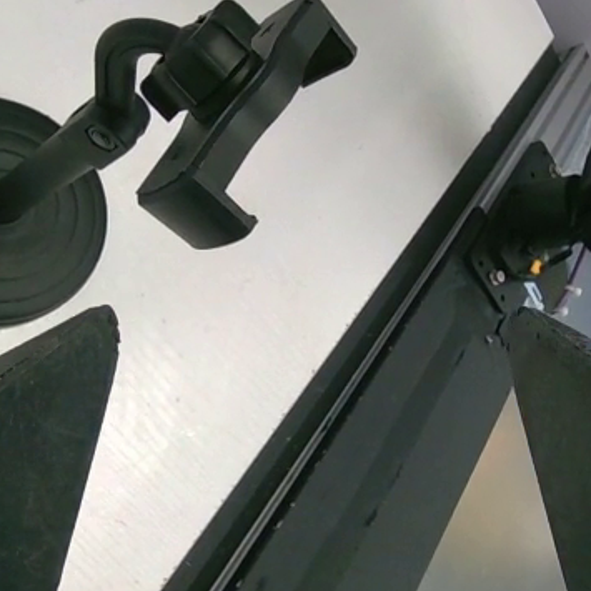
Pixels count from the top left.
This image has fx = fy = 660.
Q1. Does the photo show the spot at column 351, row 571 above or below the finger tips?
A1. The spot at column 351, row 571 appears below the finger tips in the photo.

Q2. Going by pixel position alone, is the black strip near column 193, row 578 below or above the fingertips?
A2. In the photo, the black strip near column 193, row 578 is below the fingertips.

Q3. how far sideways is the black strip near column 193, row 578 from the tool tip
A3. That's 6.6 centimetres to the left.

